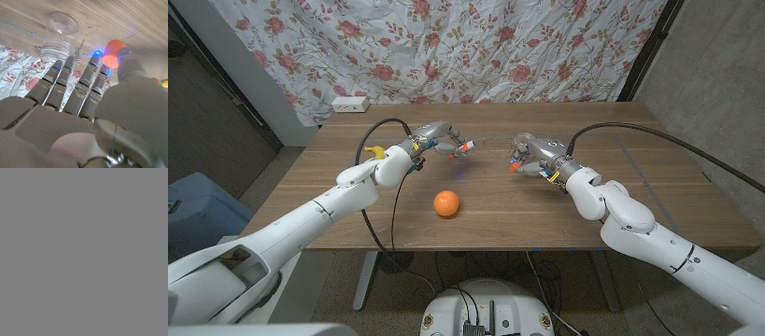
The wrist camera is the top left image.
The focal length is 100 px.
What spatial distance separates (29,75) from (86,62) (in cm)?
31.6

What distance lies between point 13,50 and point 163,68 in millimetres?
659

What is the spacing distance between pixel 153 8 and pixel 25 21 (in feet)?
0.927

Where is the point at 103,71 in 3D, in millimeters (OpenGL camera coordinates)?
(25, 15, -138)

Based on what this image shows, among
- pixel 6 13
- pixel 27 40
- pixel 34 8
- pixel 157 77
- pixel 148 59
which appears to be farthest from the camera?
pixel 157 77

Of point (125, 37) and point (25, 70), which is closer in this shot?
point (125, 37)

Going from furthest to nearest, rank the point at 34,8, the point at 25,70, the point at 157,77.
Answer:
the point at 25,70, the point at 157,77, the point at 34,8

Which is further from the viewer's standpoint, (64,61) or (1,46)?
(1,46)

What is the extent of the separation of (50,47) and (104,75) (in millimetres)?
132

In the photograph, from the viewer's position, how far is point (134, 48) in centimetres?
29.6

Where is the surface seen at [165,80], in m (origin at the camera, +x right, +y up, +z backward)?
(0.387, 0.014, -0.515)

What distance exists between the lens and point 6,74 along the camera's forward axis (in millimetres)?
503

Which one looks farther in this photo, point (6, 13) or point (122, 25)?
point (6, 13)

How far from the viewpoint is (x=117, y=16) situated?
20.1 cm

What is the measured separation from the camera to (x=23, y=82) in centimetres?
53.5

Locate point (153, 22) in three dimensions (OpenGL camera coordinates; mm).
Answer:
(126, 103, -200)

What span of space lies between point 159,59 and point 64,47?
0.292 meters

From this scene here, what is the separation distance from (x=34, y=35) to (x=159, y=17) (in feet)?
1.070

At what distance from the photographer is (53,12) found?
8.70 inches

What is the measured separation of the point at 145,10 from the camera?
0.584ft

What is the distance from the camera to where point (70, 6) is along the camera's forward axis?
0.198m

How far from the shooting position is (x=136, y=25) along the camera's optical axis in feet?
0.699

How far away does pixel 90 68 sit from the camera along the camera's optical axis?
0.435 ft
